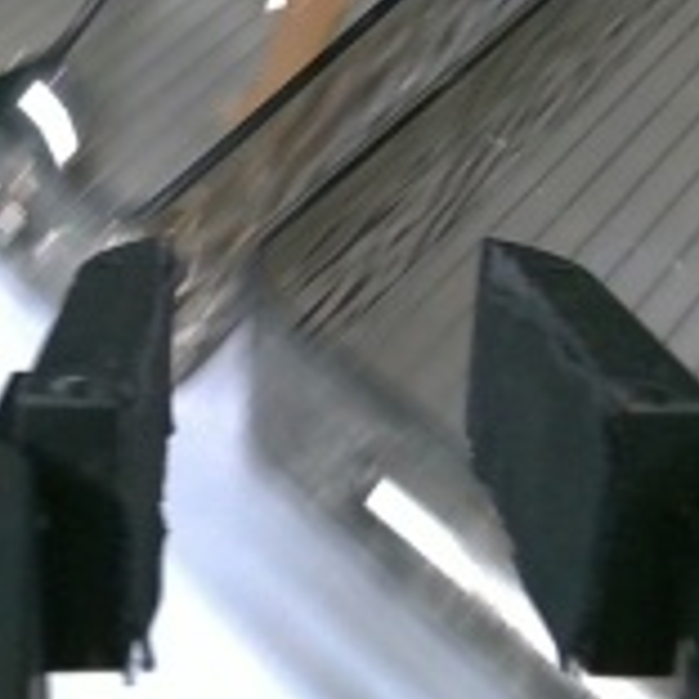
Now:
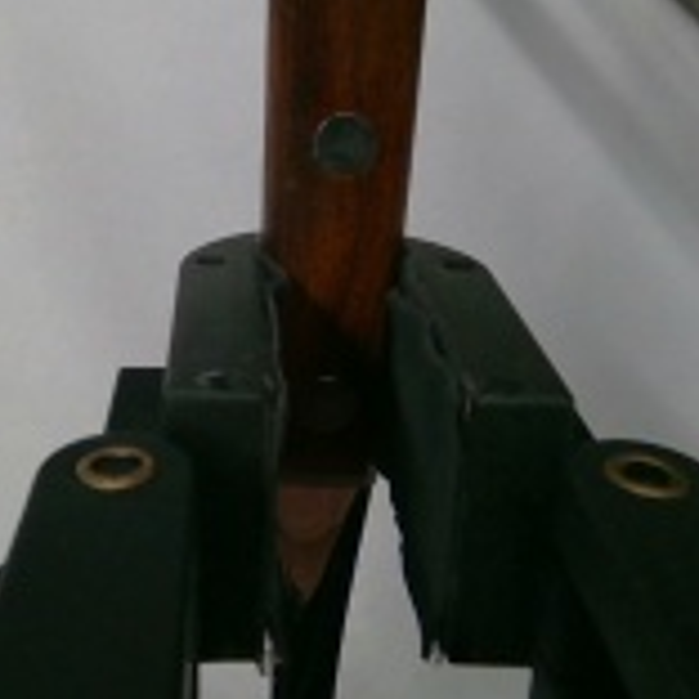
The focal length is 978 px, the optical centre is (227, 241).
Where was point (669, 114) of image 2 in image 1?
hidden
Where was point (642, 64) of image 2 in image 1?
hidden
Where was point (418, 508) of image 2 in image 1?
on the gripper
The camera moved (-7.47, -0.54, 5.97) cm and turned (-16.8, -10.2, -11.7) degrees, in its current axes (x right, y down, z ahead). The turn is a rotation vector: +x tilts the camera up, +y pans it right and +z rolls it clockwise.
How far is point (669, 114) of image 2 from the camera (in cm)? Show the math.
In image 1: hidden, so can't triangulate
Depth ≈ 18.0 cm
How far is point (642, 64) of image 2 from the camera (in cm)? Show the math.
In image 1: hidden, so can't triangulate
Depth ≈ 18.4 cm
